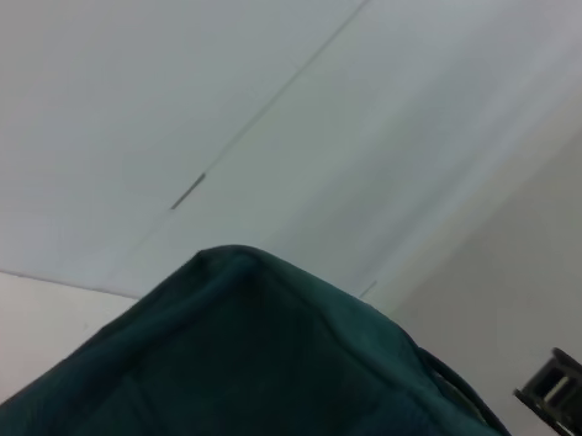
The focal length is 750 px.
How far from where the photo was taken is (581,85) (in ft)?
4.135

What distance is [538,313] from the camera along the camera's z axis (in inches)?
58.67

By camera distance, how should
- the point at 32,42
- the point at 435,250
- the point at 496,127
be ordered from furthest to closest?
the point at 435,250
the point at 496,127
the point at 32,42

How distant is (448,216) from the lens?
1288mm

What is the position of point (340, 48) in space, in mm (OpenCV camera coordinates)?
(42, -144, 638)

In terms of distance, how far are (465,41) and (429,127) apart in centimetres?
14.0

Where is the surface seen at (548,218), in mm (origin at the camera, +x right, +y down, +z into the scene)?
(507, 1, 1506)

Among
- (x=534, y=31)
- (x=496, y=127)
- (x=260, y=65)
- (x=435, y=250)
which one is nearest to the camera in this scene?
(x=260, y=65)

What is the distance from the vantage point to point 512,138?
1.215 metres

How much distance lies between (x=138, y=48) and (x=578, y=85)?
968 millimetres

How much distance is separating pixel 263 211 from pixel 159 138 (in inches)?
9.07

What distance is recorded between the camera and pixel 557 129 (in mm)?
1384

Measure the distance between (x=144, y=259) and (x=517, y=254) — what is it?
1016mm

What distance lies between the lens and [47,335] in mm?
537

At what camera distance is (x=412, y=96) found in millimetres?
812

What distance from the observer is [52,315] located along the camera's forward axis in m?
0.567

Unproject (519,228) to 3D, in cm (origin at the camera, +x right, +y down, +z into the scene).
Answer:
(45.4, 2.1, 151.3)

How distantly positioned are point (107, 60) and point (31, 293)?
20.4cm

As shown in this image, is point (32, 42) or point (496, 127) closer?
point (32, 42)

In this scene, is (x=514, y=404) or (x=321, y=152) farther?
(x=514, y=404)

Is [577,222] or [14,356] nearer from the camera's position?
[14,356]

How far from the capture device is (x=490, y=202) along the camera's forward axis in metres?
1.441
